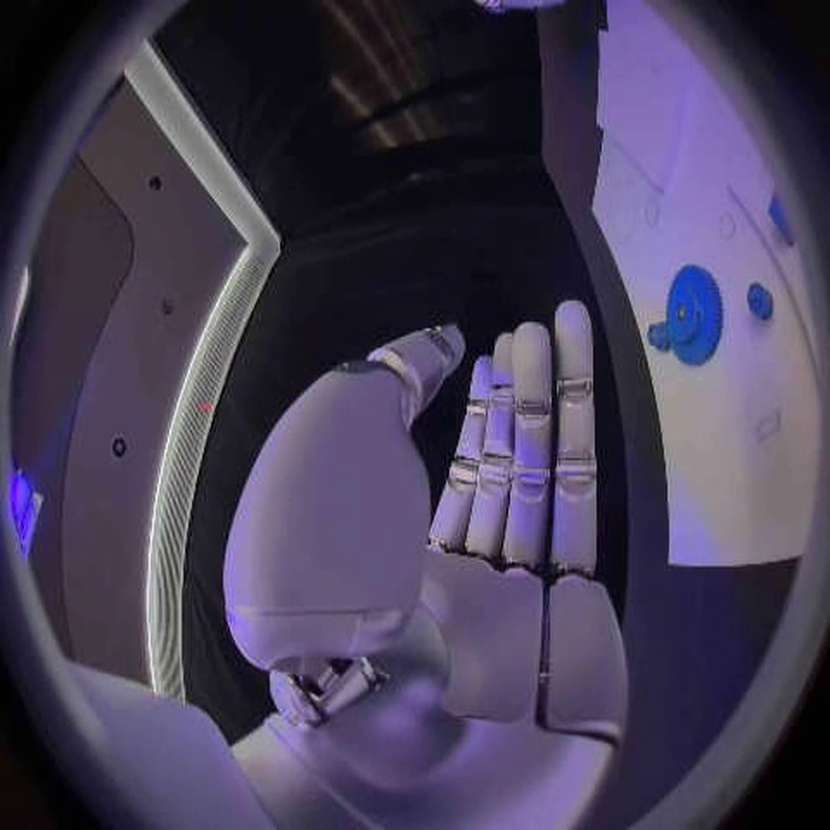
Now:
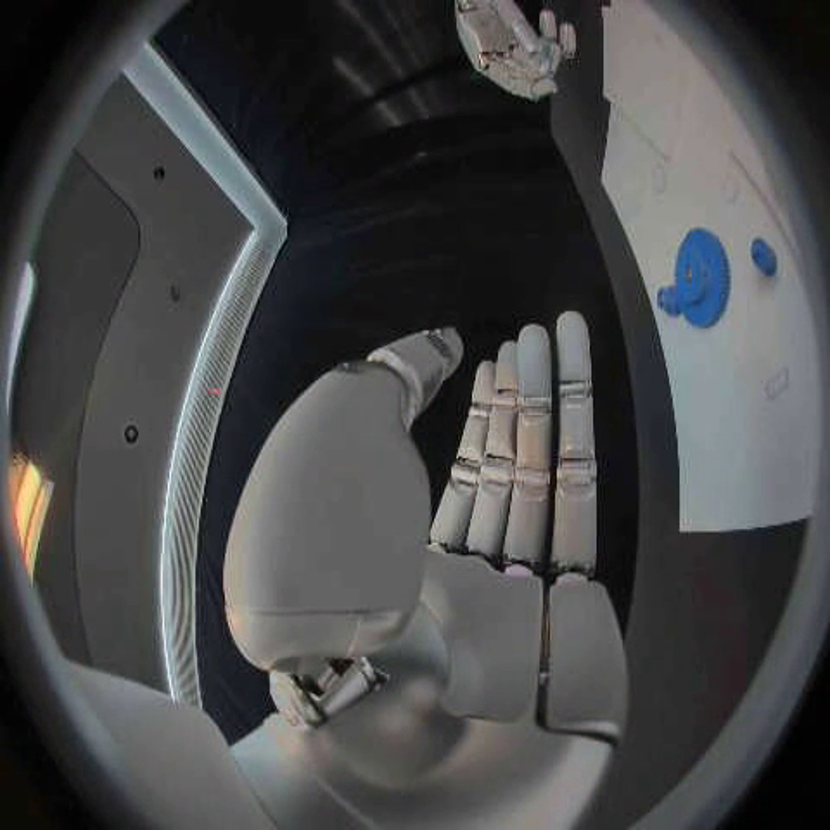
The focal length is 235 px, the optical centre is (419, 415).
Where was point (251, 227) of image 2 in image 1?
[245, 243]
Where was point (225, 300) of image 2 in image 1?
[216, 315]
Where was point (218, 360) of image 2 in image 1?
[208, 376]
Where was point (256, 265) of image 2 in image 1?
[248, 281]
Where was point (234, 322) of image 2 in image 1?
[225, 338]
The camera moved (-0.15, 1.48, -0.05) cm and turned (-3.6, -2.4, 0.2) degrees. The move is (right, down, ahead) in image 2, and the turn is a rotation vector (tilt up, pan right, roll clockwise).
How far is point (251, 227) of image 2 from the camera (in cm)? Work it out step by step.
Same point in image 1: (245, 243)
Lens distortion: too large to triangulate
Depth by eye ≈ 99.3 cm
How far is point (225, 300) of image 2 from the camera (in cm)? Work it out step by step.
Same point in image 1: (216, 315)
Lens distortion: too large to triangulate
Depth by eye ≈ 94.8 cm
